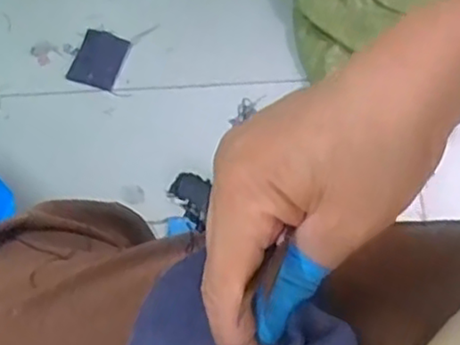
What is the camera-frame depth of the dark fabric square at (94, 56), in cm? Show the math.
Opposite edges: (110, 32), (87, 85)
True size across the line of sight ≈ 7.5 cm
Size in the image = √((110 - 87)² + (85 - 32)²) = 58 px
Focal length ≈ 670 px
Depth = focal length · true size / size in the image = 670 · 7.5 / 58 = 86.6 cm
